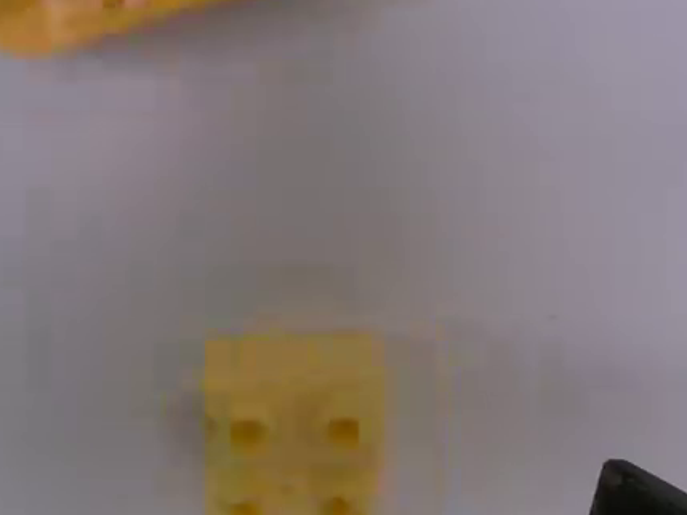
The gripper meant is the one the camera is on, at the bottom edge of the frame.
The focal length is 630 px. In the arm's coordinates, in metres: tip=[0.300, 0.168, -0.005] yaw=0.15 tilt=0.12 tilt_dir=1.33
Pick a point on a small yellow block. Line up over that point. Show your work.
Small yellow block: pixel (293, 440)
Spot straight below the gripper: (285, 459)
Offset right in the image ≈ 0.002 m
Offset up in the image ≈ 0.004 m
Image right, in the arm's axes = (cos(yaw), sin(yaw)) = (cos(0.15), sin(0.15)) = (0.989, 0.149)
Image up, in the arm's axes = (-sin(yaw), cos(yaw)) = (-0.149, 0.989)
Move = offset right × image right + offset up × image up = 0.002 × (0.989, 0.149) + 0.004 × (-0.149, 0.989) = (0.001, 0.004) m
Goal = tip + move = (0.300, 0.168) + (0.001, 0.004) = (0.301, 0.172) m
Distance to move = √(0.001² + 0.004²) = 0.004 m
Lined up before moving (within 0.02 m)? 0.004 < 0.02, so yes
